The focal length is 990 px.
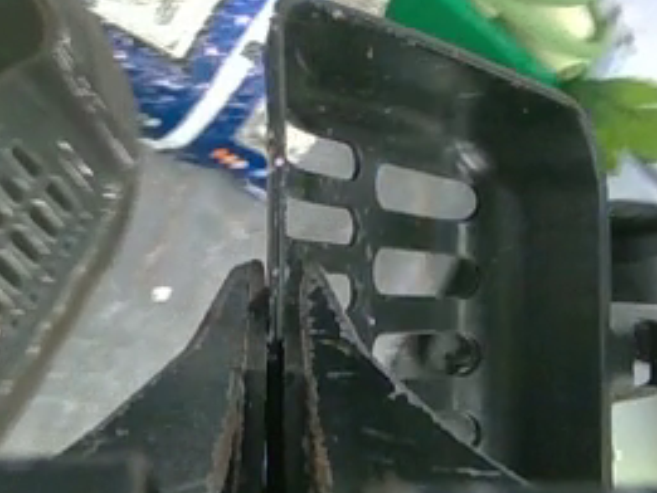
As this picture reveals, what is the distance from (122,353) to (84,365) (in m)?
0.021

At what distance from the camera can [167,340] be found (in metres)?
0.108

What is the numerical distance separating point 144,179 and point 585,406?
0.276 m

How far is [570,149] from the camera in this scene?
0.656 ft

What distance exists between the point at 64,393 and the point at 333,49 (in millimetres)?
272

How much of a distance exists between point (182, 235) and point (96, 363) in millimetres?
73

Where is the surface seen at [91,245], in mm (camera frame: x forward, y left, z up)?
(321, 78, 1)

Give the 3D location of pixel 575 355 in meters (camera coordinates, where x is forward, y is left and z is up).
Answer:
(0.201, -0.049, -0.021)

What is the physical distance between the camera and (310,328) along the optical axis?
11.1 centimetres

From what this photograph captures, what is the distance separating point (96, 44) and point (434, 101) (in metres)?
0.164

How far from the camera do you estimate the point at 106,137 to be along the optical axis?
319 millimetres

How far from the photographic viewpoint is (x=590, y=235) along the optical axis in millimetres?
202

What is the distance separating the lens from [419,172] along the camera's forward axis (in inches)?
7.51

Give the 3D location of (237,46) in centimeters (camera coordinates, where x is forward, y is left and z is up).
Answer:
(40.7, 3.8, 8.4)

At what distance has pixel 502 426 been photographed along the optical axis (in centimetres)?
20.3

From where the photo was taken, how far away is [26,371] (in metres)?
0.302

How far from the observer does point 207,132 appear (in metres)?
0.427

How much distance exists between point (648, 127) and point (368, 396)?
550 mm
